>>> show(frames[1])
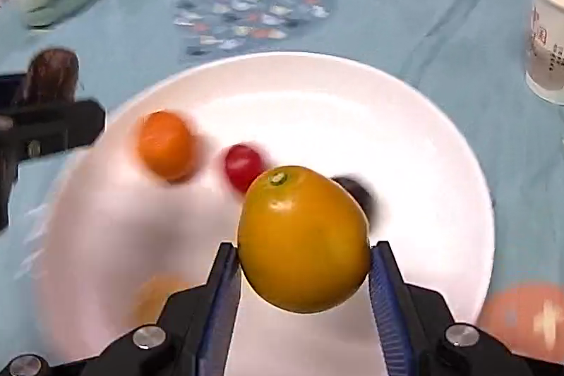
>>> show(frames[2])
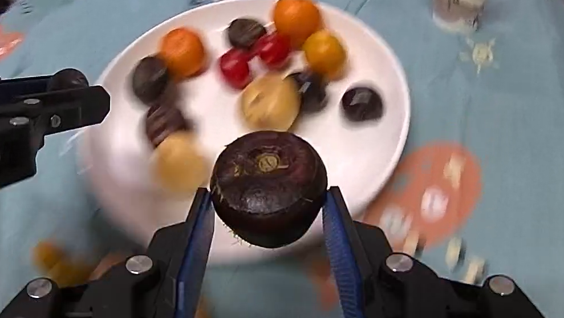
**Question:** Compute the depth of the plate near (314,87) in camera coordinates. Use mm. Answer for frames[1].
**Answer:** 293 millimeters

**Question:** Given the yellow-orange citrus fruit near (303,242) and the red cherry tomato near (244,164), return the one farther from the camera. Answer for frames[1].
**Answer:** the red cherry tomato

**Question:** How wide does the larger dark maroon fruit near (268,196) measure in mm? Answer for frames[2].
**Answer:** 39 millimeters

